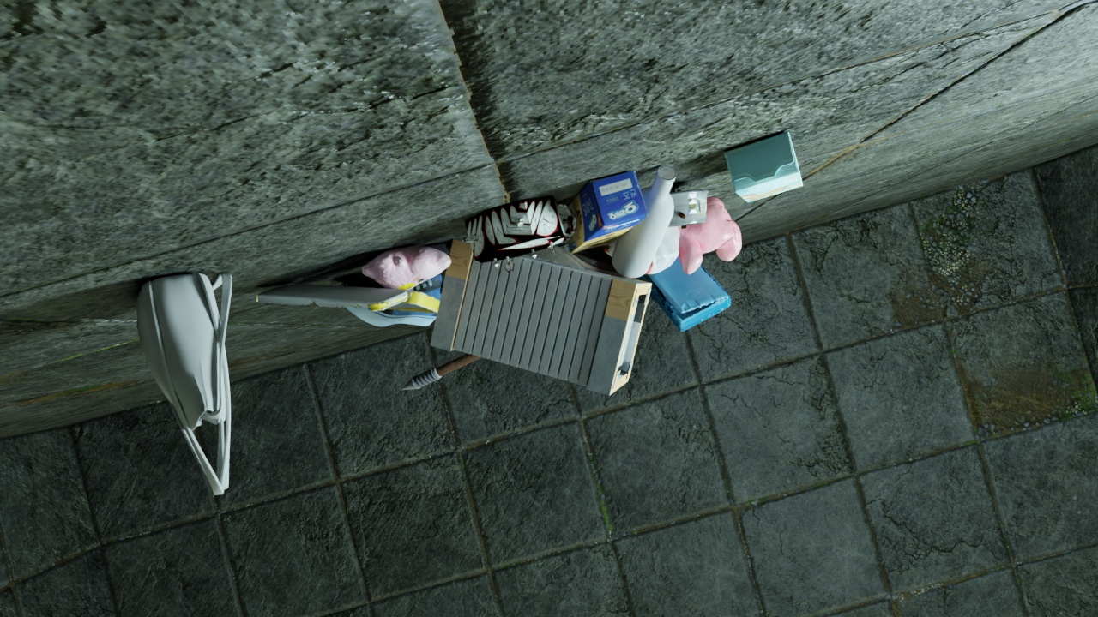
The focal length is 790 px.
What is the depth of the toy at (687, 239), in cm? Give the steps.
Opposite edges: (645, 273), (726, 209)
Real span ≈ 15.4 cm
Span in pixels = √((726 - 645)² + (273 - 209)²) = 103 px
Depth = focal length · real span / span in pixels = 790 · 15.4 / 103 = 118.1 cm
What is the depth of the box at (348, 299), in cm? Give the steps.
Opposite edges: (258, 294), (440, 304)
Real span ≈ 22.7 cm
Span in pixels = √((440 - 258)² + (304 - 294)²) = 182 px
Depth = focal length · real span / span in pixels = 790 · 22.7 / 182 = 98.5 cm
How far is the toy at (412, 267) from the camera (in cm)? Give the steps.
Opposite edges: (363, 273), (448, 254)
Real span ≈ 10.8 cm
Span in pixels = √((448 - 363)² + (273 - 254)²) = 87 px
Depth = focal length · real span / span in pixels = 790 · 10.8 / 87 = 98.1 cm
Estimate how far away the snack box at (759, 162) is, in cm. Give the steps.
Opposite edges: (731, 178), (797, 157)
Real span ≈ 8.4 cm
Span in pixels = √((797 - 731)² + (178 - 157)²) = 69 px
Depth = focal length · real span / span in pixels = 790 · 8.4 / 69 = 96.2 cm
